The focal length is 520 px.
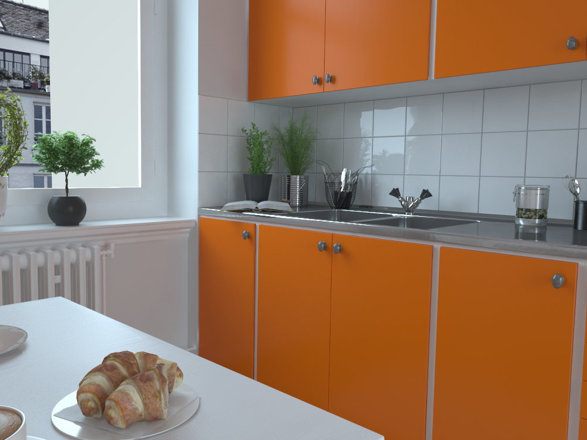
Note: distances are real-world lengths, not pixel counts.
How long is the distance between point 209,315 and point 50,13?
1541mm

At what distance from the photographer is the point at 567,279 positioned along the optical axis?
4.72 ft

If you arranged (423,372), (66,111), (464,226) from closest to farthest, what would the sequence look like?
(423,372) → (464,226) → (66,111)

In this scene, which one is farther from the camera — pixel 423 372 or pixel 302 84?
pixel 302 84

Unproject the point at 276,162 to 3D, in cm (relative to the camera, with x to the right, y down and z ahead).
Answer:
(-10, -32, 293)

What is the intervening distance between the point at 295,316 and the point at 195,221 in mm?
764

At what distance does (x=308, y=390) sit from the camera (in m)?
2.12

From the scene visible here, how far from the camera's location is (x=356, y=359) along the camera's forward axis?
6.38 feet

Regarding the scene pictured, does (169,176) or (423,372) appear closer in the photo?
(423,372)

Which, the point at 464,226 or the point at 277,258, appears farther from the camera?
the point at 277,258

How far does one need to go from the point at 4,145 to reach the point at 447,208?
1.89 metres

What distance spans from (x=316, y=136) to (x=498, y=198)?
41.8 inches

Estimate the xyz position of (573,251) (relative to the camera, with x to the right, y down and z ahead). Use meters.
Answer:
(0.75, 0.08, 1.42)

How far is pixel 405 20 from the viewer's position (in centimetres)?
207

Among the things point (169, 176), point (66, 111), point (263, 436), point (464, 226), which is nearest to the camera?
point (263, 436)

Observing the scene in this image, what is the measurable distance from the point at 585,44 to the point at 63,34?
2.04 metres

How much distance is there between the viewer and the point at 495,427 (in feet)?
5.25

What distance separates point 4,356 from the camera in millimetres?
766

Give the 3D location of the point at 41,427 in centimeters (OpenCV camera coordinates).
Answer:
(-27, 23, 56)

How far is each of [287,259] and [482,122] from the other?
102 cm

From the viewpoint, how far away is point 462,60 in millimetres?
1923

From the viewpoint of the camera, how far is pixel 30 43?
217 cm

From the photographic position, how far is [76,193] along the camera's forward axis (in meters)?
2.36
